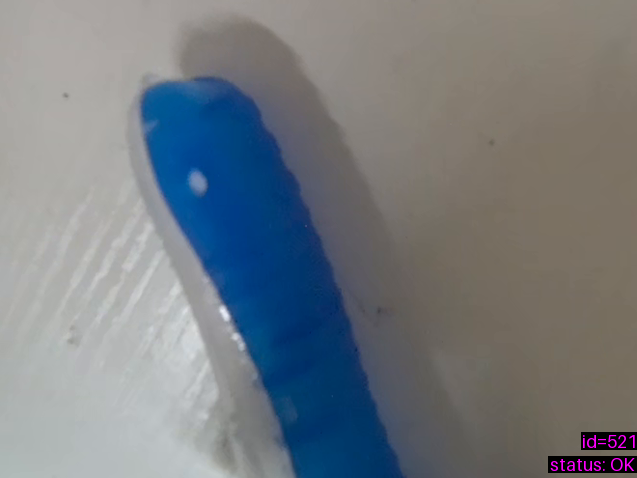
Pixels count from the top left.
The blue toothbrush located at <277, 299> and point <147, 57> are 3.9 centimetres apart.
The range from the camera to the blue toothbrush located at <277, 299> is 8.8 centimetres.
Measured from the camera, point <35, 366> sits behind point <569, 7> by 3.3 centimetres.
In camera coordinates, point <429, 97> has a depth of 8.9 centimetres.
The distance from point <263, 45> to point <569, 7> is 4.2 centimetres.
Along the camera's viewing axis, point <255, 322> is 8.9 centimetres out.
